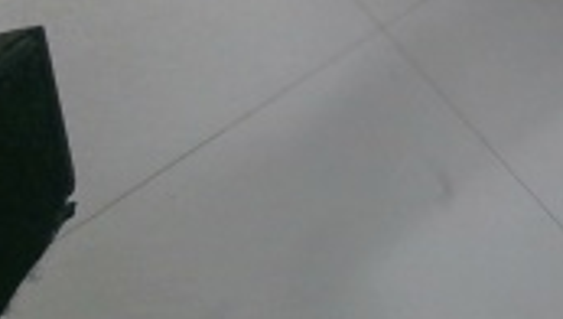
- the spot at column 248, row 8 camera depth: 0.203m.
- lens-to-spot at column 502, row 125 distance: 0.198m.
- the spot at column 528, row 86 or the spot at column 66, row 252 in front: The spot at column 66, row 252.
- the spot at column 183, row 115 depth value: 0.189m.
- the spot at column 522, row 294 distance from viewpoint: 0.179m.
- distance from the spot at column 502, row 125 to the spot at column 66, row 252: 0.120m.
